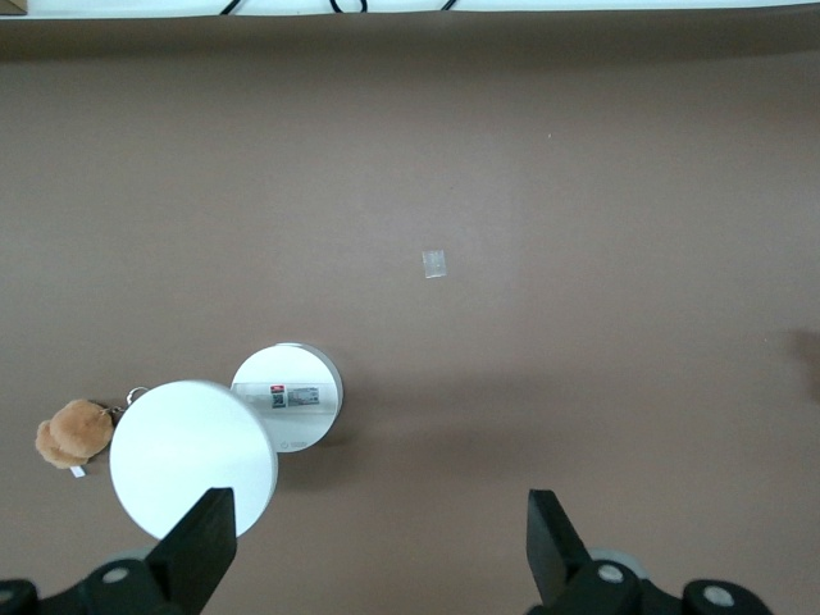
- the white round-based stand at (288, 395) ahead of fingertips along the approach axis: 38 centimetres
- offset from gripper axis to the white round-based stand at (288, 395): 13 centimetres to the left and 6 centimetres down
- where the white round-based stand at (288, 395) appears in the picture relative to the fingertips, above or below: above
